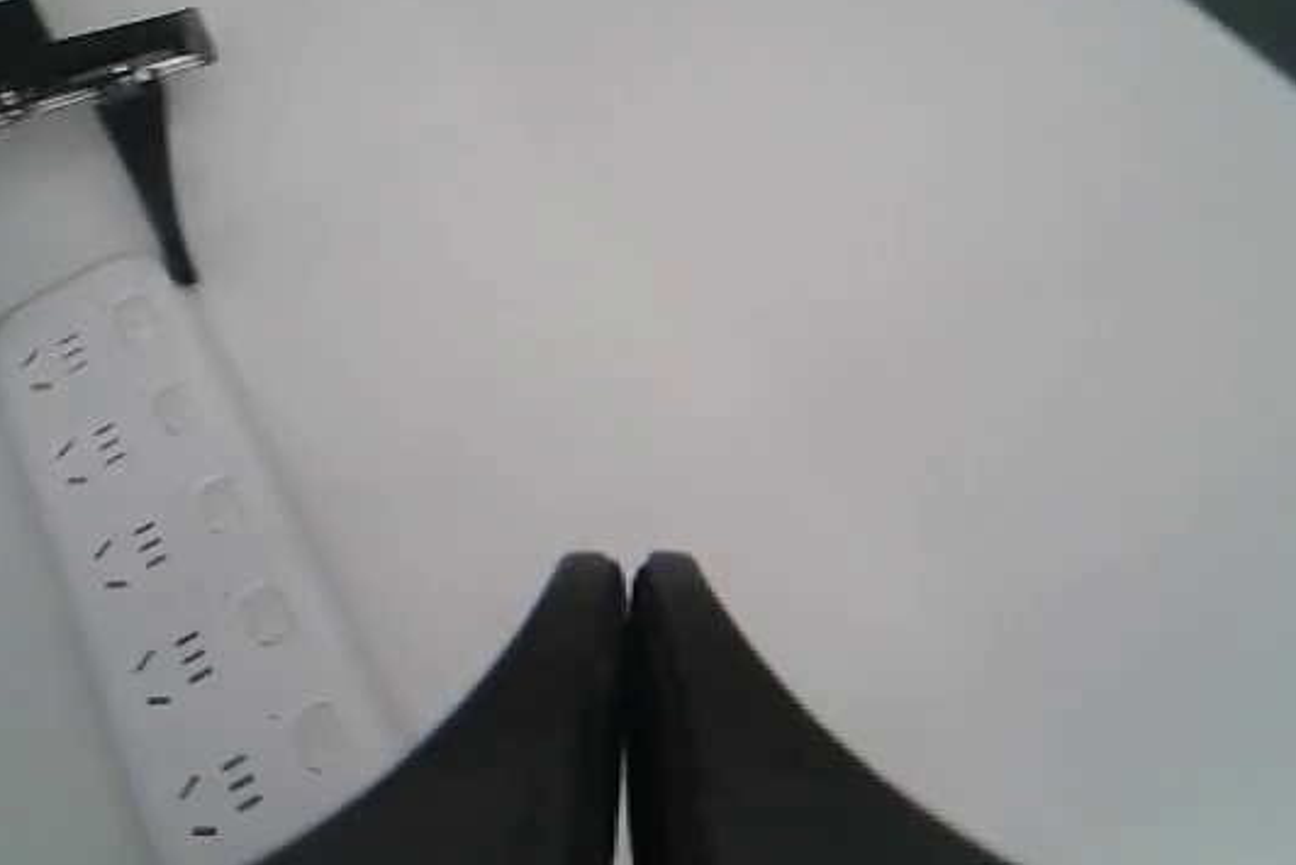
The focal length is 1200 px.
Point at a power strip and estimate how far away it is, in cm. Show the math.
Pixel: (115, 539)
Endpoints: (77, 612), (281, 508)
Span in the image = sqrt((281 - 77)^2 + (612 - 508)^2) = 229 px
Physical span ≈ 7.1 cm
Depth = focal length * physical span / span in the image = 1200 * 7.1 / 229 = 37.2 cm
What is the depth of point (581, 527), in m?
0.400
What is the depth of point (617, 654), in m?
0.096
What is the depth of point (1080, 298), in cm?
41.4
